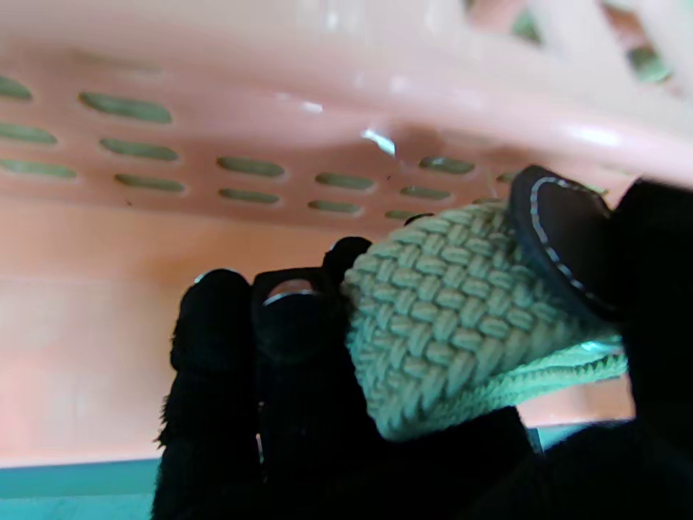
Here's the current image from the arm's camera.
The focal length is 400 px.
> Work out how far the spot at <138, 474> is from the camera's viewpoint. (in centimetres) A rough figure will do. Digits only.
37
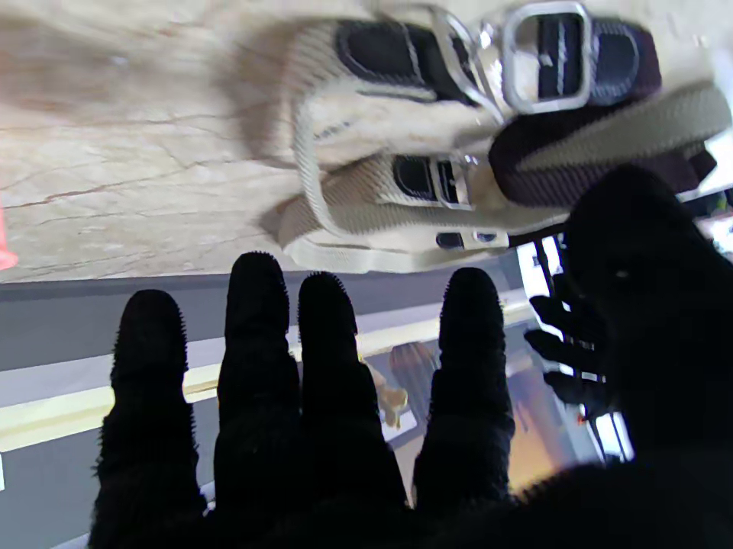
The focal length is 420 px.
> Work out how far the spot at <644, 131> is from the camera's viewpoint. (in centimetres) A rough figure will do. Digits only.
29
